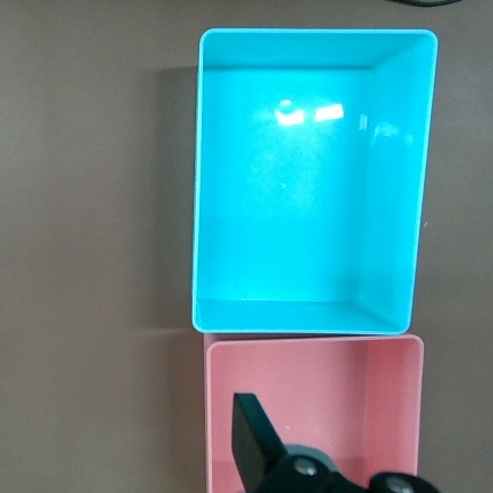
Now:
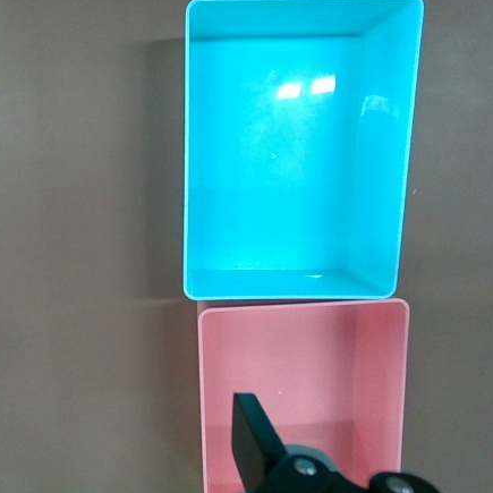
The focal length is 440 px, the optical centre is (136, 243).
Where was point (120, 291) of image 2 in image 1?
[125, 320]
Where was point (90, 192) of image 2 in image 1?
[97, 218]
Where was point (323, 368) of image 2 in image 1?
[332, 404]
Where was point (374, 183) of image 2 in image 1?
[386, 215]
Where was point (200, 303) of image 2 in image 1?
[207, 335]
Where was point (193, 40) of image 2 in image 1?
[206, 69]
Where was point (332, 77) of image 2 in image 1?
[342, 109]
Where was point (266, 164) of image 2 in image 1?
[277, 194]
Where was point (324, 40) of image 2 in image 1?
[336, 72]
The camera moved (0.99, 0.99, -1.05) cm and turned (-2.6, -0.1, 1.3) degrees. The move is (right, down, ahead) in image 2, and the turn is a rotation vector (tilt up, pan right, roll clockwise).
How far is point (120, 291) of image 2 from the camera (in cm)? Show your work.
In image 1: (125, 320)
Lens distortion: small
Corrected for the turn = (125, 320) rotated by (2.6, 0.1, -1.3) degrees = (127, 300)
Shift in y = 300 - 291 = 9 px, too small to triangulate
Depth ≈ 60.2 cm
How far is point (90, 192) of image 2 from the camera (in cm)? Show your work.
In image 1: (97, 218)
Lens distortion: small
Corrected for the turn = (97, 218) rotated by (2.6, 0.1, -1.3) degrees = (97, 199)
Shift in x = 97 - 90 = 7 px, too small to triangulate
Depth ≈ 57.8 cm
